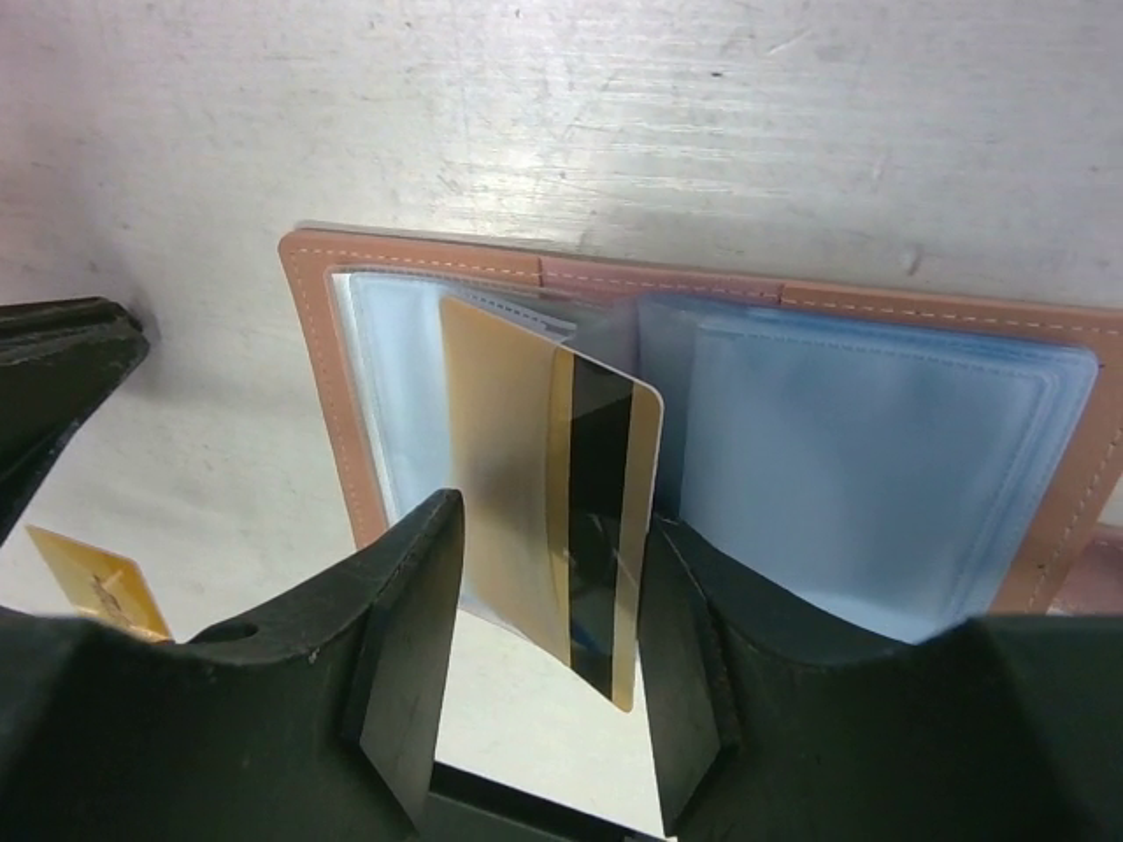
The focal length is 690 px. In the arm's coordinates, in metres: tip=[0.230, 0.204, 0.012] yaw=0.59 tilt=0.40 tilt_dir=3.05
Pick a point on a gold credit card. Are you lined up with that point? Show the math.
Gold credit card: pixel (509, 456)
Spot straight below the gripper: (544, 505)
Gap right in the image ~ -0.006 m
Gap up in the image ~ 0.015 m
Image right, in the arm's axes = (cos(yaw), sin(yaw)) = (cos(0.59), sin(0.59)) = (0.831, 0.556)
Image up, in the arm's axes = (-sin(yaw), cos(yaw)) = (-0.556, 0.831)
Move = gap right * image right + gap up * image up = -0.006 * (0.831, 0.556) + 0.015 * (-0.556, 0.831) = (-0.013, 0.009) m
New position = tip + move = (0.230, 0.204) + (-0.013, 0.009) = (0.217, 0.213) m
Length of the move = sqrt((-0.013)**2 + 0.009**2) = 0.016 m
Lined up (within 0.02 m)? 0.016 < 0.02, so yes
